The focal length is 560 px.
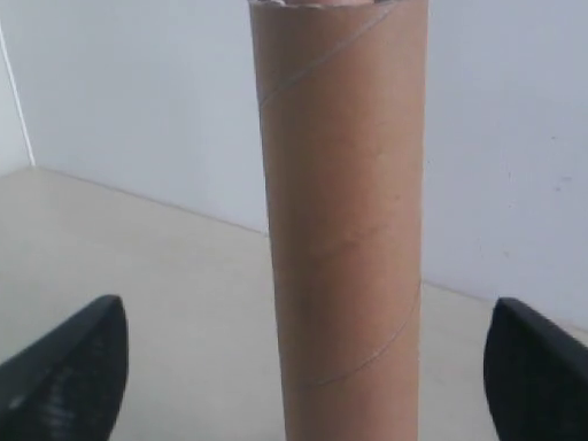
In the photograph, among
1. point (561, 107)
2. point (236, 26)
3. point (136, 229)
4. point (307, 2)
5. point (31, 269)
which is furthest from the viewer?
point (136, 229)

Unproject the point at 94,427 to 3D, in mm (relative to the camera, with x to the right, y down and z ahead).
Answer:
(-36, 37, 107)

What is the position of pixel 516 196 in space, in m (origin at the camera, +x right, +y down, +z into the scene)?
(0.167, -0.018, 0.422)

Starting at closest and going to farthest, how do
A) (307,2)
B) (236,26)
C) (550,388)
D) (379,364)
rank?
(550,388), (307,2), (379,364), (236,26)

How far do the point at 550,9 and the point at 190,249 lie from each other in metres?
0.41

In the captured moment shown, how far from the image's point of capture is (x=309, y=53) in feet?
0.47

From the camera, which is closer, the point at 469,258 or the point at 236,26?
the point at 469,258

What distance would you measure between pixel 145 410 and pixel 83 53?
455mm

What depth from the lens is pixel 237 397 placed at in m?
0.40

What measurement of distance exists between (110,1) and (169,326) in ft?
1.18

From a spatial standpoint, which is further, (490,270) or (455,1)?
(490,270)

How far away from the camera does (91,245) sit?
0.63 meters

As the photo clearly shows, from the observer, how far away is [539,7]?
14.16 inches

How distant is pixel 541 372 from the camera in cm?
9.8

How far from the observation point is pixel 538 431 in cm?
10.0

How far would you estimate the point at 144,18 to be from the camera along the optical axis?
0.59 m

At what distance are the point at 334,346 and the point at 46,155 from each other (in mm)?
760

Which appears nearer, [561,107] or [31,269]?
[561,107]

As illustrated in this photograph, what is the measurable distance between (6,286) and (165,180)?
0.20 meters

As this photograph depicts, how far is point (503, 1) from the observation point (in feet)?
1.22

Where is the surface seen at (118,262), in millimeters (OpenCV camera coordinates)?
(-179, 42, 593)

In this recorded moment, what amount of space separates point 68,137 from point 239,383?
502mm

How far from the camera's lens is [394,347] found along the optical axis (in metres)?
0.18
